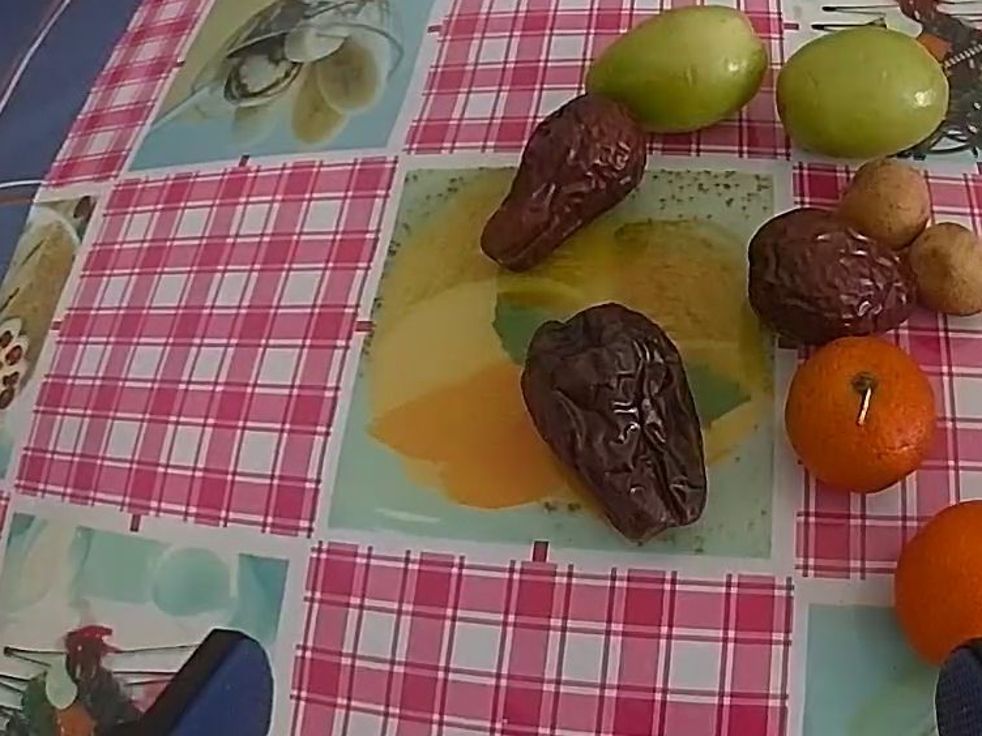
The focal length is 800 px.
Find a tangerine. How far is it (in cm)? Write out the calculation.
Location: (862, 416)
Edge pixels: (811, 353), (907, 473)
Apparent size = sqrt((907 - 811)^2 + (473 - 353)^2) = 154 px
Actual size ≈ 3.4 cm
Depth = focal length * actual size / apparent size = 800 * 3.4 / 154 = 17.7 cm
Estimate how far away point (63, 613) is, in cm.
19.3
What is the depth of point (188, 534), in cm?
19.9
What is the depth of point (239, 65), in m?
0.270
